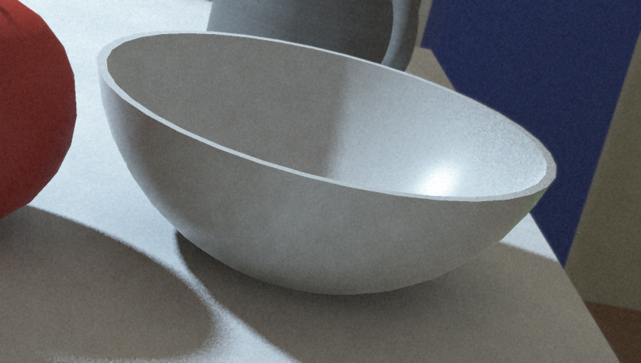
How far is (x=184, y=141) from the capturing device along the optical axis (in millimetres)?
391

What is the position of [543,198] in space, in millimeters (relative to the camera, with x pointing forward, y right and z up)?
(2010, 305, -23)

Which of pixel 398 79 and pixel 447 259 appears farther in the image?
pixel 398 79

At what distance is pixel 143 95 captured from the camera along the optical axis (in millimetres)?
471

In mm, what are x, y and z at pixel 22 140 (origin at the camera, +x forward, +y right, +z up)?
(388, -79, 11)

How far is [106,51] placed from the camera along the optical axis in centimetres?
44.6

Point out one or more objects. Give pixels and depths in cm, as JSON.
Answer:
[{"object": "bowl", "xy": [321, 138], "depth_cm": 50.9}]

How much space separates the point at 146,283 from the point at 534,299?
133 millimetres

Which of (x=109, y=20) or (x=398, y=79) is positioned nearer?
(x=398, y=79)

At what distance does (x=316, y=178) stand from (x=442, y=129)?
12.8cm

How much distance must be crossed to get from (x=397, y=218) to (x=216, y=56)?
0.13 meters

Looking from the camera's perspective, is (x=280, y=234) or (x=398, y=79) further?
(x=398, y=79)

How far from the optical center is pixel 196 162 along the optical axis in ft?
1.28

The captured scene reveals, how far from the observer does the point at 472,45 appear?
75.84 inches

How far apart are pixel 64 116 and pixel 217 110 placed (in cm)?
10.3

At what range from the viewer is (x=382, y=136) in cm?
50.8

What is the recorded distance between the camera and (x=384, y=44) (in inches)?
24.11

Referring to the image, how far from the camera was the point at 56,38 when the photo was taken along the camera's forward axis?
411 millimetres
